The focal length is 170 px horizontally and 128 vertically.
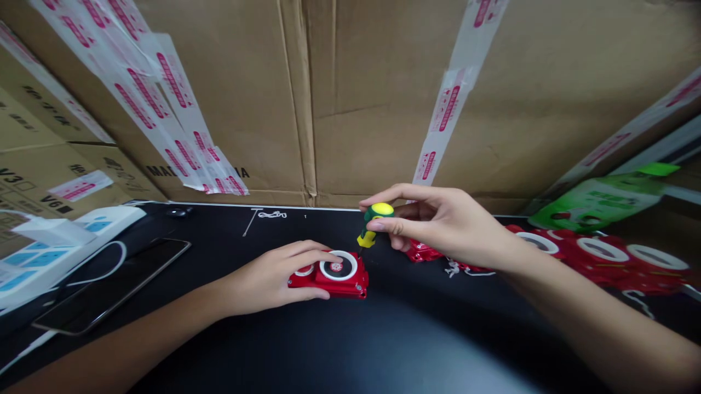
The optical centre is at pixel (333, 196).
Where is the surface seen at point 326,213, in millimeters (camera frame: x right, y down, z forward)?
(-18, 57, 441)

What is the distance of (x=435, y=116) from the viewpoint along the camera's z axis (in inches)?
11.56

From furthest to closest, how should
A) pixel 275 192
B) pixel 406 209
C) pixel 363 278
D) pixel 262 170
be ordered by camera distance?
pixel 275 192 > pixel 262 170 > pixel 363 278 > pixel 406 209

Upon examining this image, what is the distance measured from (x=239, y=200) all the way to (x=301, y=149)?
0.257 m

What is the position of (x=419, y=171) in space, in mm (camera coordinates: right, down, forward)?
(189, -72, 376)

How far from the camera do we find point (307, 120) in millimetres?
306

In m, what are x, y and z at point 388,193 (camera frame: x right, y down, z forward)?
(0.056, -0.004, 0.176)

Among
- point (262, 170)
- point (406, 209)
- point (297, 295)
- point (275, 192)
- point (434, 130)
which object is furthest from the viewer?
point (275, 192)

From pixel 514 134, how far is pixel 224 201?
0.656 meters

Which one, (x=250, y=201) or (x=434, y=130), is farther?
(x=250, y=201)

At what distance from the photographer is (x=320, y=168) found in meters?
0.382

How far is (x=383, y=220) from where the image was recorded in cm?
16.5

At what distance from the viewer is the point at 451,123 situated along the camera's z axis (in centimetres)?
30.1

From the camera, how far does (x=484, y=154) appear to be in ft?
1.124

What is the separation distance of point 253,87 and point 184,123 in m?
0.157

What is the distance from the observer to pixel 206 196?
1.454ft

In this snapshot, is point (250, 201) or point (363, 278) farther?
point (250, 201)

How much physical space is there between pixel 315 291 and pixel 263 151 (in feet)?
1.102

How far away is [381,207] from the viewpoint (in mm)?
176

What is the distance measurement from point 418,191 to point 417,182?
0.260m

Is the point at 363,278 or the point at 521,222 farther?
the point at 521,222

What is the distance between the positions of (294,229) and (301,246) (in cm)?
15.6

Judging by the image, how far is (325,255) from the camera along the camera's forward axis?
232mm
